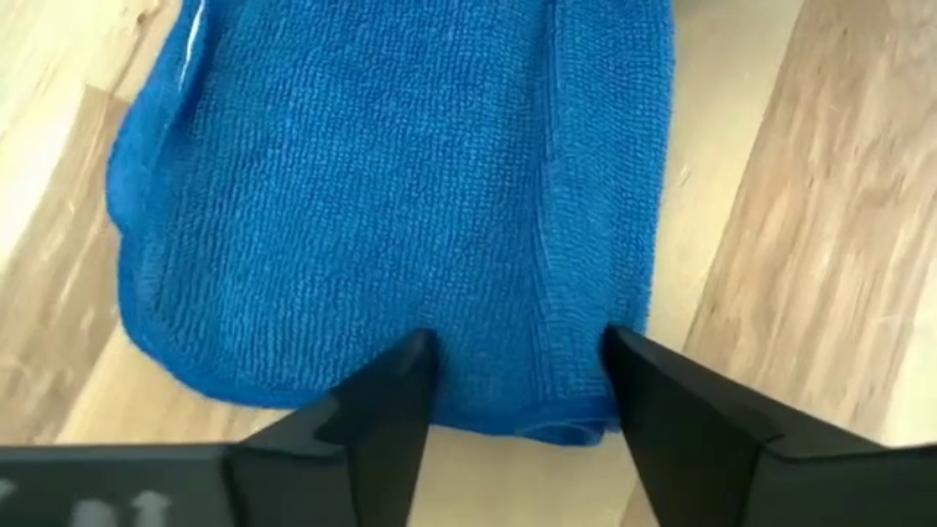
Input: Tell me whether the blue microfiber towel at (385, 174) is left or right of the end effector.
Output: left
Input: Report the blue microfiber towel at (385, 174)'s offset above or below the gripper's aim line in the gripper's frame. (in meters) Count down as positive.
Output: -0.038
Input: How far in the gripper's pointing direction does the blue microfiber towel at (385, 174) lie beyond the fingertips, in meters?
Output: 0.014
